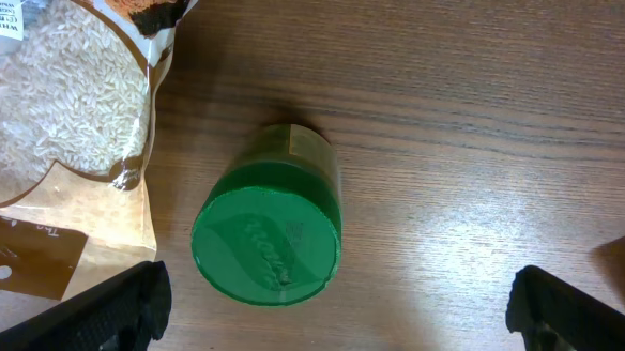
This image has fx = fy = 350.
Q1. how far from the ribbed green lid at column 267, row 229 are the gripper tips right now
Measure in cm. Number only.
A1. 6

Q2. Quick one: in the hand's frame, is the bag at column 88, row 17 up or down from the tool line, and how far (cm)? Number only. Count up as positive.
A2. 6

Q3. Where is the bag at column 88, row 17 left-right relative to the gripper fingers, and how far (cm)? Number only. Positive means left.
A3. 12

Q4. how much further forward from the gripper tips to the bag at column 88, row 17
Measure in cm. Number only.
A4. 11

